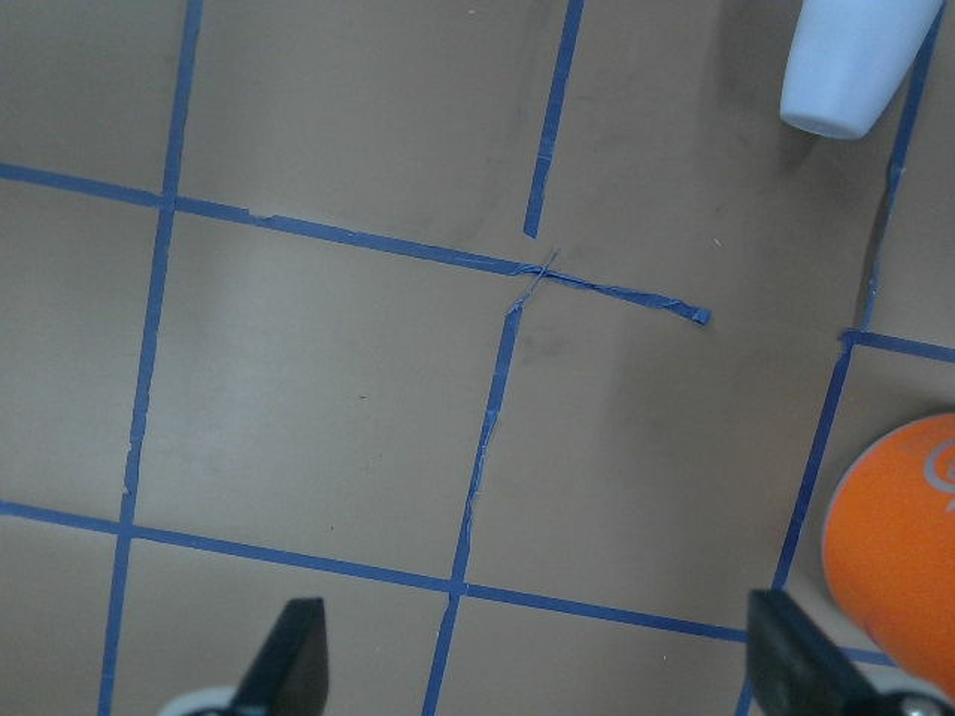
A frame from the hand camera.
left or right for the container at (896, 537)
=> Right, that's it.
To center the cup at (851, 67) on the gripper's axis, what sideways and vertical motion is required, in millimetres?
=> The sideways and vertical offset from the gripper's axis to the cup at (851, 67) is 206 millimetres to the right and 205 millimetres up.
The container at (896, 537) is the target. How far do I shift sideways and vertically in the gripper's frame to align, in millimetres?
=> You'd move 241 millimetres to the right and 78 millimetres down.
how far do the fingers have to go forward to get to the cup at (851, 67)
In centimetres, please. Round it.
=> 28 centimetres forward.
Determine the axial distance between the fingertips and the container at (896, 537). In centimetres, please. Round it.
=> 26 centimetres forward.
